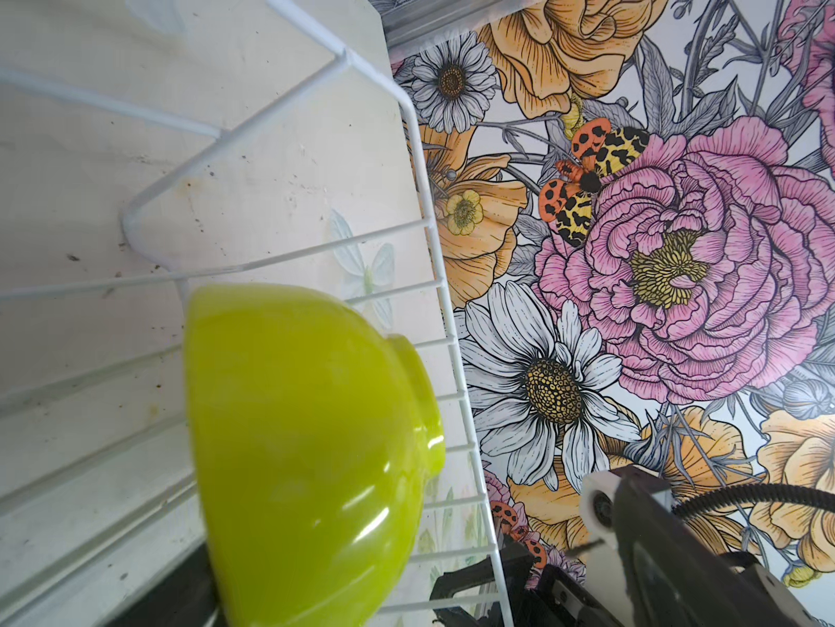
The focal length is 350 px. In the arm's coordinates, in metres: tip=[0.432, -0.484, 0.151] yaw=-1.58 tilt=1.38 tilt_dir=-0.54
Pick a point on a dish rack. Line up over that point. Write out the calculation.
Dish rack: at (46, 584)
Where the gripper would land: (125, 514)
Offset right in the picture ≈ -0.014 m
Offset up in the picture ≈ -0.018 m
Picture right, in the arm's axes = (cos(yaw), sin(yaw)) = (cos(-1.58), sin(-1.58)) = (-0.009, -1.000)
Picture up, in the arm's axes = (-sin(yaw), cos(yaw)) = (1.000, -0.009)
Move = offset right × picture right + offset up × picture up = -0.014 × (-0.009, -1.000) + (-0.018) × (1.000, -0.009) = (-0.018, 0.014) m
New position = tip + move = (0.432, -0.484) + (-0.018, 0.014) = (0.414, -0.470) m
Length of the move = √((-0.018)² + 0.014²) = 0.023 m
Lined up before the move (within 0.02 m)? 0.023 ≥ 0.02, so no
